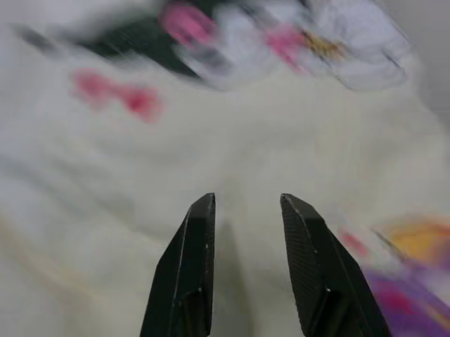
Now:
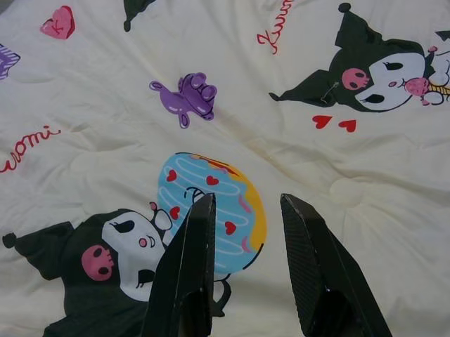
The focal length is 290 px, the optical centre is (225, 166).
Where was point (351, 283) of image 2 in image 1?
on the gripper
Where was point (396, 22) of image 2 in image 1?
out of view
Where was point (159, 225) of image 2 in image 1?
out of view
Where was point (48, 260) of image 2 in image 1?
out of view
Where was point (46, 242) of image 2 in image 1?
out of view
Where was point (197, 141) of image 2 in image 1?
out of view
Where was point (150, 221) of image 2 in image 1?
out of view
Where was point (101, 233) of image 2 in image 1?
out of view
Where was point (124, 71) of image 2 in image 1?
out of view
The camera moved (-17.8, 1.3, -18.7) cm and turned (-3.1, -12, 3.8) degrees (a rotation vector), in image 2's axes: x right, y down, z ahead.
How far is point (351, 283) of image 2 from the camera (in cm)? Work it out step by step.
Same point in image 1: it moves with the camera, so can't triangulate
Depth by eye ~ 7.0 cm
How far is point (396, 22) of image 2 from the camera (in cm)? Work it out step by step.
Same point in image 1: out of view, so can't triangulate
Depth by eye ~ 45.7 cm
